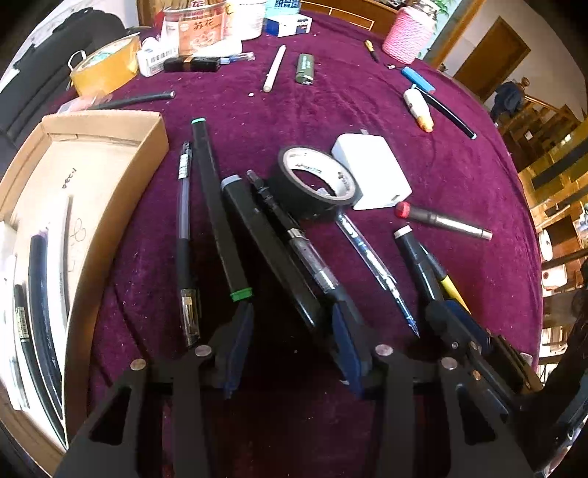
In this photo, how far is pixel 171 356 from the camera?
0.110 m

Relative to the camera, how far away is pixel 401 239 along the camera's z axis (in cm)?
15.8

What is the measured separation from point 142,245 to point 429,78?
0.596 metres

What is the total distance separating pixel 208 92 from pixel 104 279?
0.647 feet

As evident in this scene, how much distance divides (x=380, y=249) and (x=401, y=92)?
0.925ft

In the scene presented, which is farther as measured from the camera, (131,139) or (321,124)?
(321,124)

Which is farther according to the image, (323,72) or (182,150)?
(323,72)

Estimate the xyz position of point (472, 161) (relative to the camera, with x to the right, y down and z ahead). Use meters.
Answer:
(0.278, -0.132, 0.248)

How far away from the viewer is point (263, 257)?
5.28 inches

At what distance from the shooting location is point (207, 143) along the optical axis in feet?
0.483

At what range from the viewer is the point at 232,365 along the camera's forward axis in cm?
7.3

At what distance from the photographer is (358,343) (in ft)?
0.264

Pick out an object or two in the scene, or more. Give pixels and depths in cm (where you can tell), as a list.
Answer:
- white charger block (371, 172): 15.0 cm
- black tape roll (312, 179): 16.7 cm
- clear-barrel pen (294, 235)
- cardboard box (114, 228): 10.6 cm
- yellow tape roll (107, 70)
- thick black marker (268, 246): 12.3 cm

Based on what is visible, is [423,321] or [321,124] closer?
[423,321]

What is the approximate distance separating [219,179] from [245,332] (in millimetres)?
100

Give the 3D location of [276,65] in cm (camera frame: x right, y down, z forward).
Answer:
(-2.0, -22.0, 20.8)

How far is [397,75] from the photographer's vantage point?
0.932 feet

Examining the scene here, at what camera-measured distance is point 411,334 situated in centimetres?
14.4
